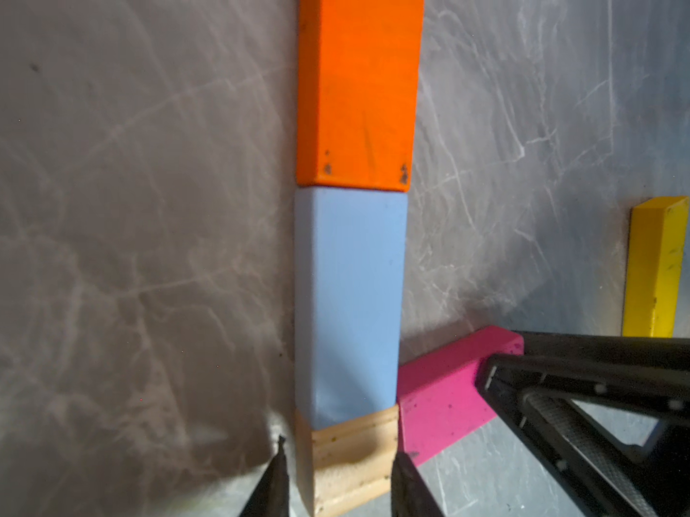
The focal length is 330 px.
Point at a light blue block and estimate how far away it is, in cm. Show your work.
Pixel: (348, 223)
Opposite edges: (348, 420), (351, 189)
Size in pixels = sqrt((351 - 348)^2 + (420 - 189)^2) = 231 px
Physical size: about 6.0 cm
Depth = focal length * physical size / size in pixels = 330 * 6.0 / 231 = 8.6 cm
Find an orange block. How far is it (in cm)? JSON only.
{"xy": [358, 37], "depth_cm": 7.5}
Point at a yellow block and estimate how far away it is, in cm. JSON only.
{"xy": [659, 217], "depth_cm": 17.0}
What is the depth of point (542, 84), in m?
0.128
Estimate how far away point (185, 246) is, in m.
0.079
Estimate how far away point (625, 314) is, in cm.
19.6
